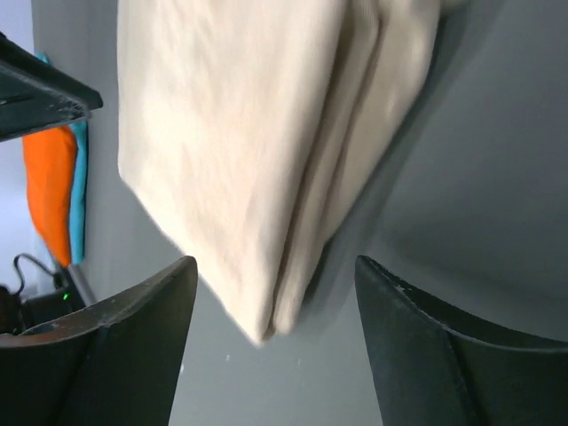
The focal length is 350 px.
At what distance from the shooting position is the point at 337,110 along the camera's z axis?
0.131 metres

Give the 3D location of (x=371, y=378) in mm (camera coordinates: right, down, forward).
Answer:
(43, 79, 169)

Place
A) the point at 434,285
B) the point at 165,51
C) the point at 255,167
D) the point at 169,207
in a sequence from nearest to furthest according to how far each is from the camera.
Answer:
the point at 434,285 < the point at 255,167 < the point at 165,51 < the point at 169,207

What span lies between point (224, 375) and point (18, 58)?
0.925 ft

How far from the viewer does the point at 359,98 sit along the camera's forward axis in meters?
0.132

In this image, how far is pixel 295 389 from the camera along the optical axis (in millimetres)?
212

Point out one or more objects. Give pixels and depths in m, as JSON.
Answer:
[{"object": "orange shirt", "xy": [53, 186], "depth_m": 0.454}]

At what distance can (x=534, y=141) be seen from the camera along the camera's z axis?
0.109 metres

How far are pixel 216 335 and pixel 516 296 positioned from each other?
212 mm

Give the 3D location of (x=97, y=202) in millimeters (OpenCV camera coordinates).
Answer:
(-236, -17, 436)

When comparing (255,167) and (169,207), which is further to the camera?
(169,207)

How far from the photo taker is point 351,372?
0.580 feet

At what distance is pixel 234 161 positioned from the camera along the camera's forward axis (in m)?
0.174

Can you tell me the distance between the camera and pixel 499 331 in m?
0.075

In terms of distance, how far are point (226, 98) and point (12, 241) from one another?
0.843 metres

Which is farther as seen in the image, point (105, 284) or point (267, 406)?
point (105, 284)

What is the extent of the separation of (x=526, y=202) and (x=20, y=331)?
0.634 metres

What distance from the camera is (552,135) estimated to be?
10.5cm
